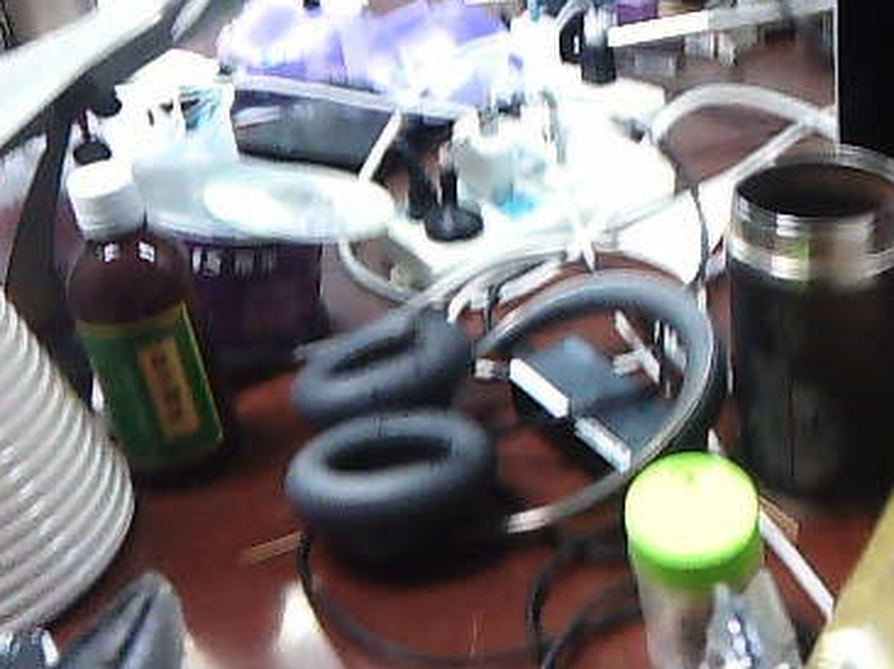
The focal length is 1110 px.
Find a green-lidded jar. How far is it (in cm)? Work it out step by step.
Position in the image: (690, 511)
Edge pixels: (688, 452), (700, 659)
Size in the image = √((700 − 688)² + (659 − 452)²) = 207 px
Physical size ≈ 7.7 cm
Distance from the camera = focal length × physical size / size in the image = 1110 × 7.7 / 207 = 41.3 cm
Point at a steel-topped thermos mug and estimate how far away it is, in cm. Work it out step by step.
Position in the image: (821, 242)
Edge pixels: (823, 147), (823, 496)
Size in the image = 496 − 147 = 349 px
Physical size ≈ 15.9 cm
Distance from the camera = focal length × physical size / size in the image = 1110 × 15.9 / 349 = 50.6 cm
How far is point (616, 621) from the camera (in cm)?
47.6
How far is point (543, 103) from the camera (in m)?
0.82
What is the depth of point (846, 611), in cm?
35.4
